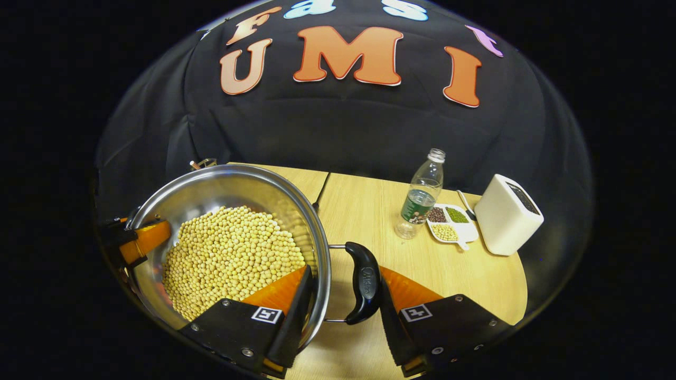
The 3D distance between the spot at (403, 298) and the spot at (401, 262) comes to 0.259 m.
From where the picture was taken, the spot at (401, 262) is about 0.307 m away.
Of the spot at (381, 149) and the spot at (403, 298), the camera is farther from the spot at (381, 149).
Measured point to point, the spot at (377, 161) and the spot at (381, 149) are 0.058 m apart.
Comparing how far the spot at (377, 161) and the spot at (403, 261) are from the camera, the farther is the spot at (377, 161).
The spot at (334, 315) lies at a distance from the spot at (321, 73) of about 0.709 m.
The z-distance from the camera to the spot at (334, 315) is 0.208 m.
